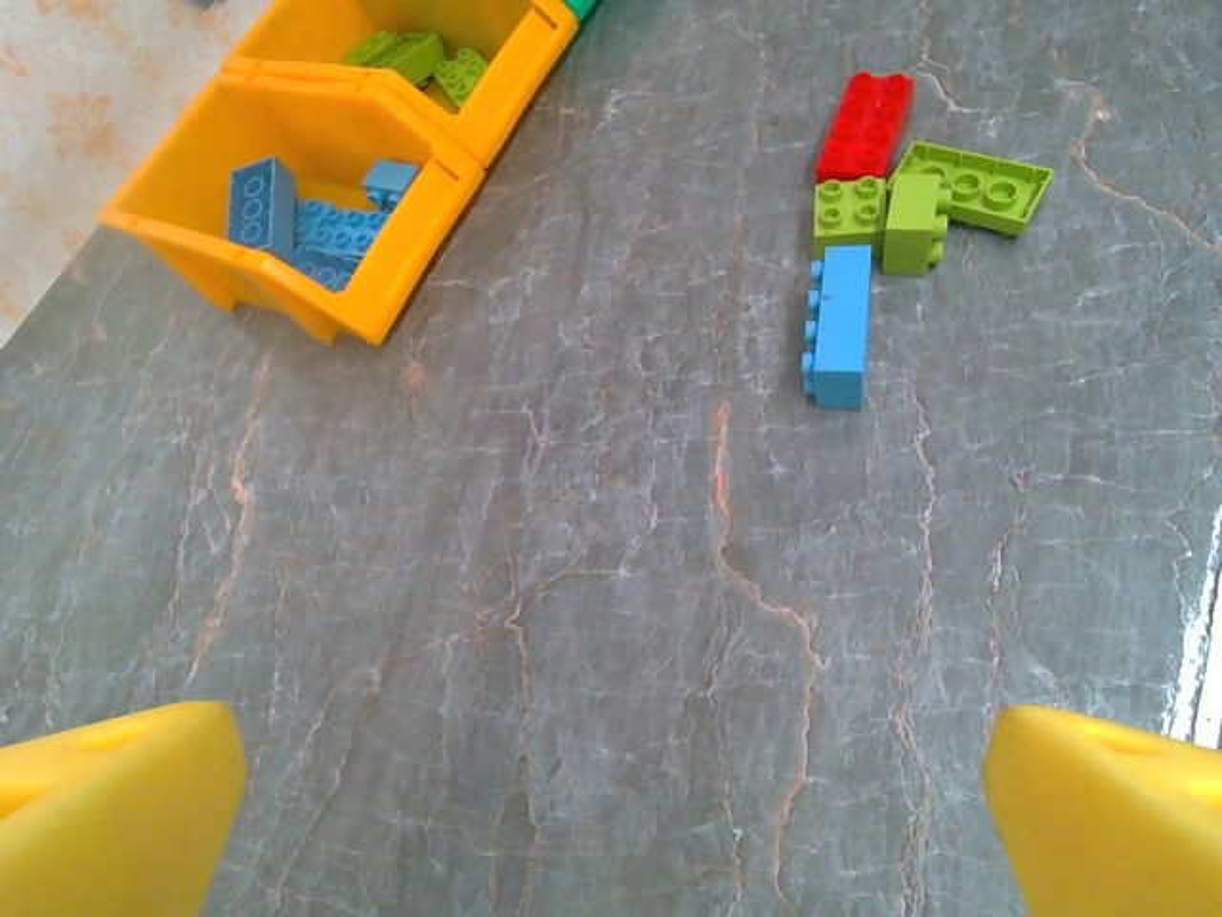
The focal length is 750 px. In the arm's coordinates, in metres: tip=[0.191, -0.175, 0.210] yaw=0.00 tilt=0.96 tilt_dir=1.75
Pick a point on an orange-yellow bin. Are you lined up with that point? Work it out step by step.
Orange-yellow bin: pixel (329, 128)
Spot straight below the gripper: (761, 812)
Offset right in the image: about -0.205 m
Offset up in the image: about 0.362 m
Image right, in the arm's axes = (cos(yaw), sin(yaw)) = (cos(0.00), sin(0.00)) = (1.000, 0.000)
Image up, in the arm's axes = (-sin(yaw), cos(yaw)) = (0.000, 1.000)
Move = offset right * image right + offset up * image up = -0.205 * (1.000, 0.000) + 0.362 * (0.000, 1.000) = (-0.205, 0.362) m
New position = tip + move = (0.191, -0.175) + (-0.205, 0.362) = (-0.014, 0.187) m
Distance to move = sqrt((-0.205)^2 + 0.362^2) = 0.416 m
Lined up (within 0.02 m)? 0.416 >= 0.02, so no
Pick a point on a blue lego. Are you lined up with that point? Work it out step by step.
Blue lego: pixel (260, 186)
Spot straight below the gripper: (761, 812)
Offset right in the image: about -0.247 m
Offset up in the image: about 0.331 m
Image right, in the arm's axes = (cos(yaw), sin(yaw)) = (cos(0.00), sin(0.00)) = (1.000, 0.000)
Image up, in the arm's axes = (-sin(yaw), cos(yaw)) = (0.000, 1.000)
Move = offset right * image right + offset up * image up = -0.247 * (1.000, 0.000) + 0.331 * (0.000, 1.000) = (-0.247, 0.331) m
New position = tip + move = (0.191, -0.175) + (-0.247, 0.331) = (-0.056, 0.156) m
Distance to move = sqrt((-0.247)^2 + 0.331^2) = 0.413 m
Lined up (within 0.02 m)? 0.413 >= 0.02, so no
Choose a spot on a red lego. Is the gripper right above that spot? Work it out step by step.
Red lego: pixel (863, 138)
Spot straight below the gripper: (761, 812)
Offset right in the image: about 0.083 m
Offset up in the image: about 0.295 m
Image right, in the arm's axes = (cos(yaw), sin(yaw)) = (cos(0.00), sin(0.00)) = (1.000, 0.000)
Image up, in the arm's axes = (-sin(yaw), cos(yaw)) = (0.000, 1.000)
Move = offset right * image right + offset up * image up = 0.083 * (1.000, 0.000) + 0.295 * (0.000, 1.000) = (0.083, 0.295) m
New position = tip + move = (0.191, -0.175) + (0.083, 0.295) = (0.274, 0.120) m
Distance to move = sqrt(0.083^2 + 0.295^2) = 0.306 m
Lined up (within 0.02 m)? 0.306 >= 0.02, so no
